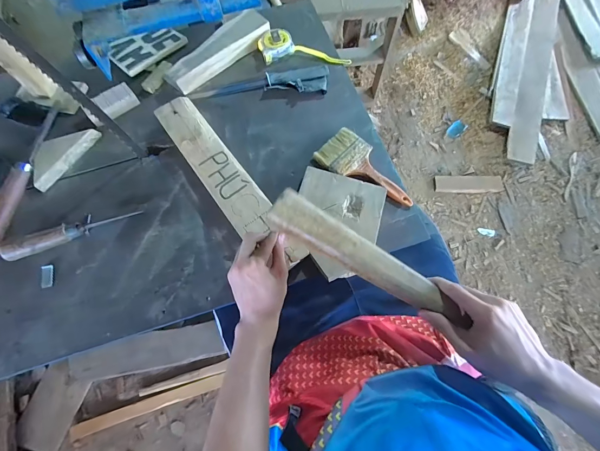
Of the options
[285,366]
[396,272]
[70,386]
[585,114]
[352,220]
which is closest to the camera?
[396,272]

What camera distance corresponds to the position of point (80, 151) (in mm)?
592

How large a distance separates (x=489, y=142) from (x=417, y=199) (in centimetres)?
49.4

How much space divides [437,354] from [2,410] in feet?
4.359

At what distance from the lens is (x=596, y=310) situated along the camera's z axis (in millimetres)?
1197

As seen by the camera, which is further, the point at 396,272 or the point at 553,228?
the point at 553,228

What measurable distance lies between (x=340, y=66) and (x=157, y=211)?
1.554 ft

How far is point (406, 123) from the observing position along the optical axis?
1538mm

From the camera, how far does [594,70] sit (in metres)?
1.563

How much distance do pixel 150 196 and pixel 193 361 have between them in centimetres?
76.9

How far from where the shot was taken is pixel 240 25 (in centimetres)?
65.4

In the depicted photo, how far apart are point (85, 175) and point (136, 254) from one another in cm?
20.2

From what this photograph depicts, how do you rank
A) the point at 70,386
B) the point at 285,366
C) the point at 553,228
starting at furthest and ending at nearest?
the point at 553,228 → the point at 70,386 → the point at 285,366

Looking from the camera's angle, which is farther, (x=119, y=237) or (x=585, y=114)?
(x=585, y=114)

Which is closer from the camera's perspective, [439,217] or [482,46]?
[439,217]

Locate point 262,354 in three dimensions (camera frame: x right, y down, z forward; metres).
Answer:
(-0.049, 0.169, 0.406)

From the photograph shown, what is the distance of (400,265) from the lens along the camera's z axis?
1.307 ft

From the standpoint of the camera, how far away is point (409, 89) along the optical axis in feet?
5.348

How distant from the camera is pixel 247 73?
2.240ft

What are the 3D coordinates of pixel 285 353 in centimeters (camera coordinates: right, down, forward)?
(-2.2, 19.5, 47.6)

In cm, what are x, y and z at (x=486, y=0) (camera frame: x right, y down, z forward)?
(104.4, -126.0, 174.4)

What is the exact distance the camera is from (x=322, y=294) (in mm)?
534

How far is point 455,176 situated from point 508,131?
36.3 centimetres
